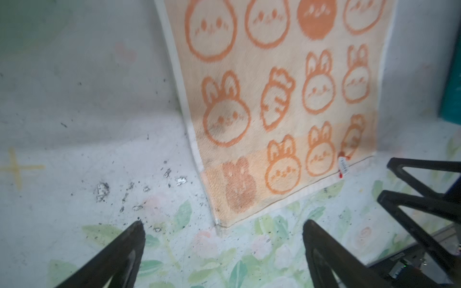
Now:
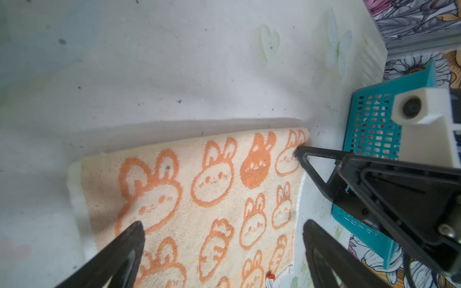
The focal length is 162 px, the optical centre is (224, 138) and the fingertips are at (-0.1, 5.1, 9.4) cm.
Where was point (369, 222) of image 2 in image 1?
out of view
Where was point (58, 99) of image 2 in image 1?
out of view
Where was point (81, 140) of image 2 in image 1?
out of view
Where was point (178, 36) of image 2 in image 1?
out of view
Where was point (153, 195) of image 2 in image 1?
[211, 10]
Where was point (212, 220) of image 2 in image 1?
[270, 66]
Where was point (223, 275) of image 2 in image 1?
[287, 132]
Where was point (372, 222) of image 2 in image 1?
out of view
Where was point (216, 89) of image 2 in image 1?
out of view
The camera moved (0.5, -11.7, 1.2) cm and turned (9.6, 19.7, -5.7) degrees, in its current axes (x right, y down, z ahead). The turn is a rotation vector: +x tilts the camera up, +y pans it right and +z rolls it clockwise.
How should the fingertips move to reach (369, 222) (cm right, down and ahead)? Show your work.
Same point in image 1: out of view, so can't triangulate
Estimated depth ≈ 16.7 cm
Right of the camera ≈ 14.9 cm
Down from the camera ≈ 8.1 cm
Offset = (right, down, depth) − fingertips = (14.9, 8.1, 16.7) − (-0.1, 5.1, 9.4) = (15.0, 3.0, 7.3) cm
If I closed now, would that point be between the fingertips? no
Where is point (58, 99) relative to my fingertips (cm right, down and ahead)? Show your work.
Same point in image 1: out of view, so can't triangulate
Estimated depth ≈ 9.2 cm
Right of the camera = (x − centre x) × depth / focal length = (58 − 224) × 9.2 / 162 = -9.4 cm
Down from the camera = (y − centre y) × depth / focal length = (99 − 138) × 9.2 / 162 = -2.2 cm
Offset = (right, down, depth) − fingertips = (-9.4, -2.2, 9.2) − (-0.1, 5.1, 9.4) = (-9.3, -7.3, -0.2) cm
If I closed now, would that point be between the fingertips? no
